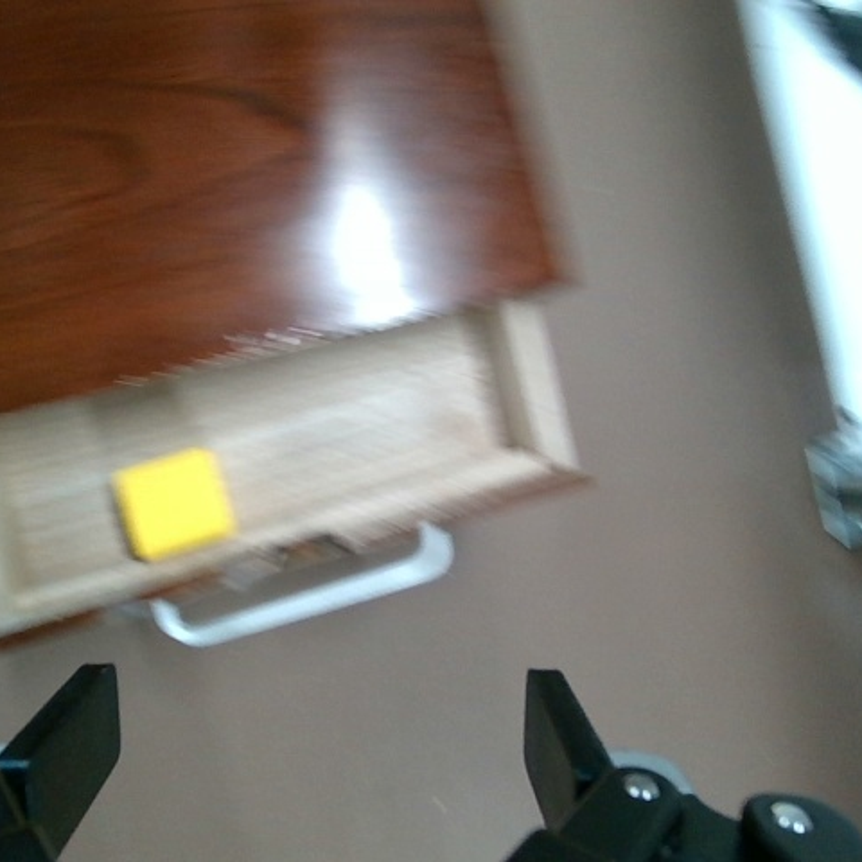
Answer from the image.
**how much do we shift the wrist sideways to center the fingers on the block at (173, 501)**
Roughly 10.0 cm left for the block at (173, 501).

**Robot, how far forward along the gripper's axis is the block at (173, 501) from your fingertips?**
Estimated 22.9 cm.

